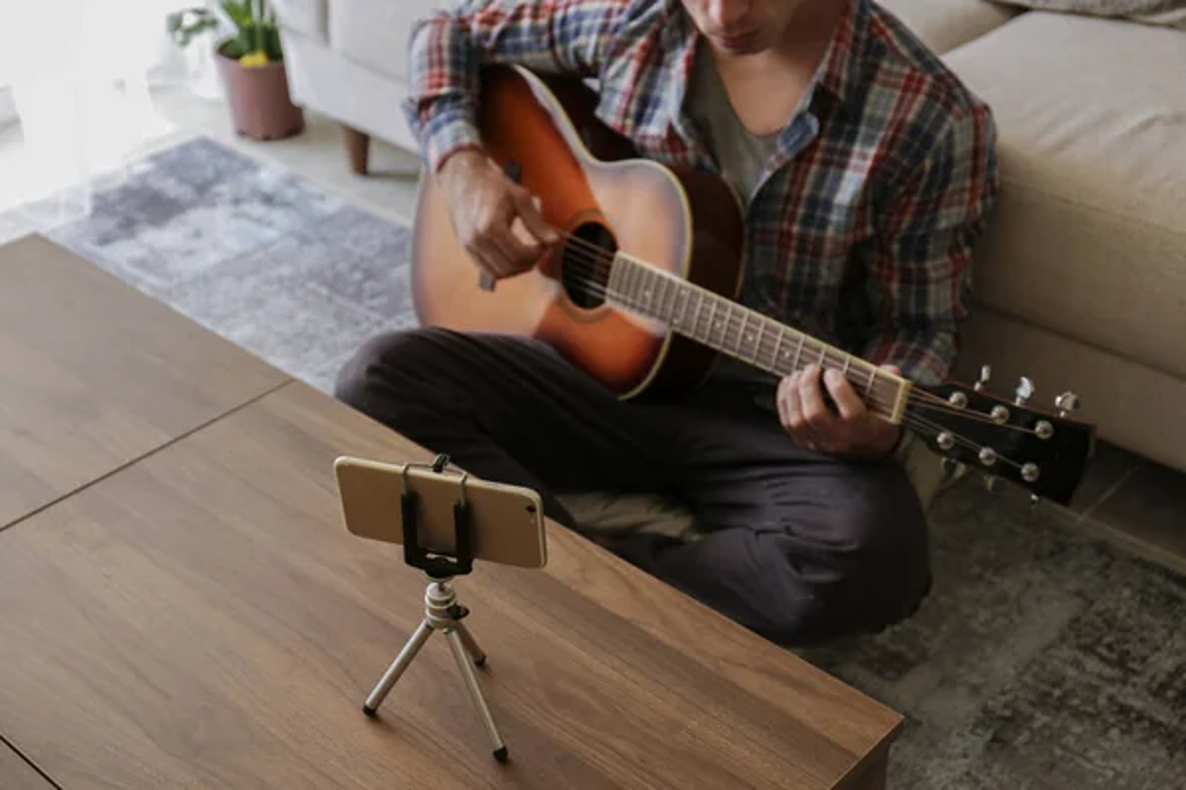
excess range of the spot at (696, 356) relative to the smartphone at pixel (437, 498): 0.50 m
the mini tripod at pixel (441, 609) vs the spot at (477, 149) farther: the spot at (477, 149)
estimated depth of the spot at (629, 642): 1.56 m
